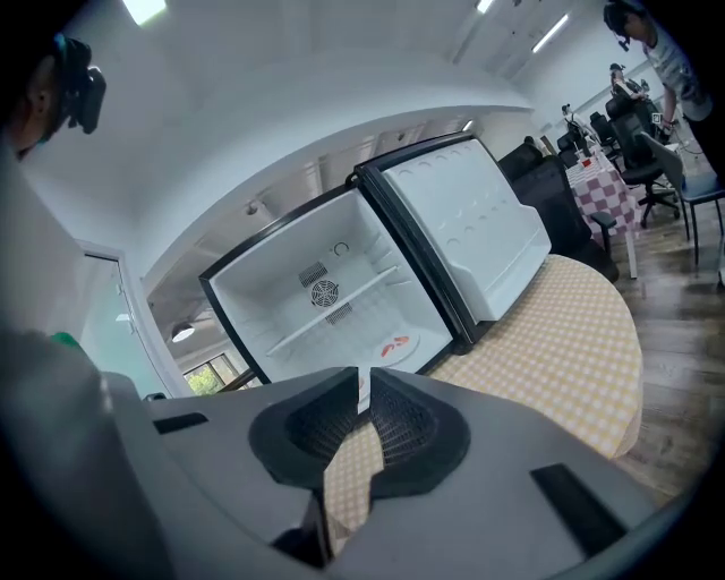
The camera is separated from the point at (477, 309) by 32.0 cm.
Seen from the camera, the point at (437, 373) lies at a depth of 37.4 cm.
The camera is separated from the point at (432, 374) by 38.4 cm.
